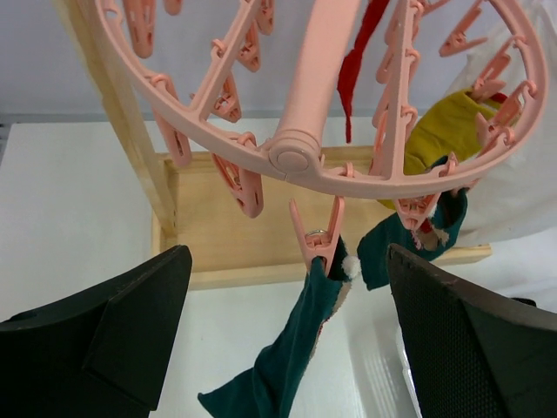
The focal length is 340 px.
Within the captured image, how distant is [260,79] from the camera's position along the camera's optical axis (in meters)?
0.666

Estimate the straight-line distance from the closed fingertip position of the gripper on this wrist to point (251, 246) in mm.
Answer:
448

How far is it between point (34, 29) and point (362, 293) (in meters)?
0.674

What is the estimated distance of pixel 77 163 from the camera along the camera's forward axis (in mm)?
629

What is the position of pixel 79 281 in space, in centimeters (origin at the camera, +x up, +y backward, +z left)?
(-11.5, -53.6, 32.4)

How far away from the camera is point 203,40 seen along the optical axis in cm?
57.6

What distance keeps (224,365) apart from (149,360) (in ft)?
1.452

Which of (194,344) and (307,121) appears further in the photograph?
(194,344)

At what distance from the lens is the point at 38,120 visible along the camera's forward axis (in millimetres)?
662

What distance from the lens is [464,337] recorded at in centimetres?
8.2

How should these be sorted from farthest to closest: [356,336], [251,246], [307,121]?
[251,246] > [356,336] > [307,121]

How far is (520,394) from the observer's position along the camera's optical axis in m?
0.064

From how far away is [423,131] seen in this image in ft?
1.369

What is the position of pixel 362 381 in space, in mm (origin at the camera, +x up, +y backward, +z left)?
(-264, -517, -122)

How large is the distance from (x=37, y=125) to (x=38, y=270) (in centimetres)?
29.9

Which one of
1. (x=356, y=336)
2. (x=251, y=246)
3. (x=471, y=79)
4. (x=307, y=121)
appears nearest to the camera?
(x=307, y=121)

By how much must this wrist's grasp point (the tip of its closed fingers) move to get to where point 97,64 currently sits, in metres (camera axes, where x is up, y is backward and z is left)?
(0.131, -0.109, 0.143)

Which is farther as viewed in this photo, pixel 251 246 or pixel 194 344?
pixel 251 246

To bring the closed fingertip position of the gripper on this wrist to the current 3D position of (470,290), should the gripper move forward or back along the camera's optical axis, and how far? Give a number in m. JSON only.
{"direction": "back", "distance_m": 0.056}

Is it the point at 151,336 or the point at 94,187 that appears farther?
the point at 94,187

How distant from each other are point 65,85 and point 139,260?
35.9 cm

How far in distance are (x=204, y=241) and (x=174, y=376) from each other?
211mm

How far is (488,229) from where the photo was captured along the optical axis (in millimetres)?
523

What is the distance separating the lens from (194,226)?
0.595m

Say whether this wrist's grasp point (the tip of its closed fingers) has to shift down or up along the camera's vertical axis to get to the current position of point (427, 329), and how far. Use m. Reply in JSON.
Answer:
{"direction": "down", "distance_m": 0.018}

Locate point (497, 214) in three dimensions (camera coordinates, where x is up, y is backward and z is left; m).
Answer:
(-0.008, -0.512, -0.326)

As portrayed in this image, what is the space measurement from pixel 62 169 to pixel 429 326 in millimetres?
695
